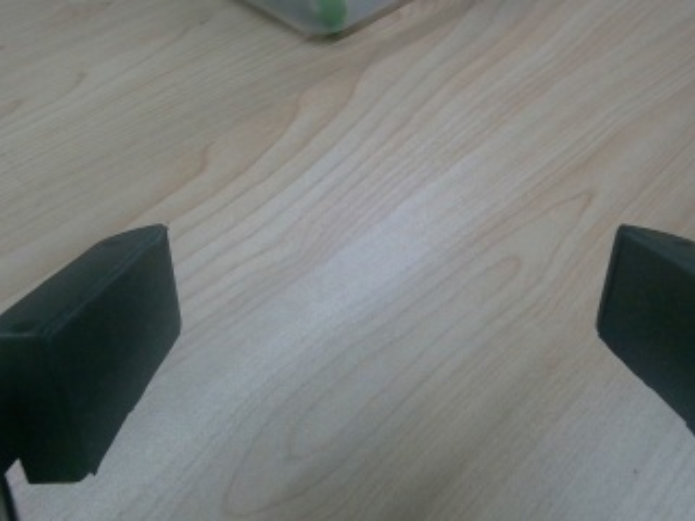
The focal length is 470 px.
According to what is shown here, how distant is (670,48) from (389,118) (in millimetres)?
164

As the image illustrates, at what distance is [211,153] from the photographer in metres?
0.21

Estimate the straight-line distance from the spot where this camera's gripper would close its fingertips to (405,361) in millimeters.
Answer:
44

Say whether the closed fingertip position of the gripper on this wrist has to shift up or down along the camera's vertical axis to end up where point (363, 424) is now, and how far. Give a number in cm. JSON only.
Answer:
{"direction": "down", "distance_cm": 4.1}

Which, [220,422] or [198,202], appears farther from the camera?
[198,202]

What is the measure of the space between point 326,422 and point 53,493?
7.6cm

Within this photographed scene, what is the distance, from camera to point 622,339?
0.284ft

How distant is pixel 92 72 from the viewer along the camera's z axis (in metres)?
0.25

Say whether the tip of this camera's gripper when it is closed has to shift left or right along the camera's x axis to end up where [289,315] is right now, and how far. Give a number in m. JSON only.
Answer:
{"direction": "left", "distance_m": 0.032}

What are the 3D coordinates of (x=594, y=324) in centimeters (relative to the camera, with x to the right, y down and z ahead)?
(8.2, 2.1, 15.4)

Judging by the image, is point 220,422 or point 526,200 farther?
point 526,200

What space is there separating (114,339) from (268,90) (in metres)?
0.19

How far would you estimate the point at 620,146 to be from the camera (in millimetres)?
205

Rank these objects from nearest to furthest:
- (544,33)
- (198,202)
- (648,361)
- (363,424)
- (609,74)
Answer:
(648,361) < (363,424) < (198,202) < (609,74) < (544,33)

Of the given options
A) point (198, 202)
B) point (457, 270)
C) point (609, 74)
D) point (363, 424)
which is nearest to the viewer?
point (363, 424)

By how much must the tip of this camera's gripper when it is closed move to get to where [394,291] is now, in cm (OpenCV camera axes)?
(0.4, 0.5, 5.1)

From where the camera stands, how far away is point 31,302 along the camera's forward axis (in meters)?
0.07

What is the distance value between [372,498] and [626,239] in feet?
0.29

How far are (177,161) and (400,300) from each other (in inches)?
4.62

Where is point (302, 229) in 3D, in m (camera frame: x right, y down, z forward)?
(-0.017, -0.012, 0.182)

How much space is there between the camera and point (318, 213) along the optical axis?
186mm

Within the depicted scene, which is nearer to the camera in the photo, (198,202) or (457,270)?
(457,270)

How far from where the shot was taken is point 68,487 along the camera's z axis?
128mm

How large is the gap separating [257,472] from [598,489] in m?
0.09

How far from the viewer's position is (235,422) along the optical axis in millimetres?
138

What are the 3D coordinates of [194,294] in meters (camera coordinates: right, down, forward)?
(-0.053, 0.012, 0.165)

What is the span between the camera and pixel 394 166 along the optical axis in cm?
20.1
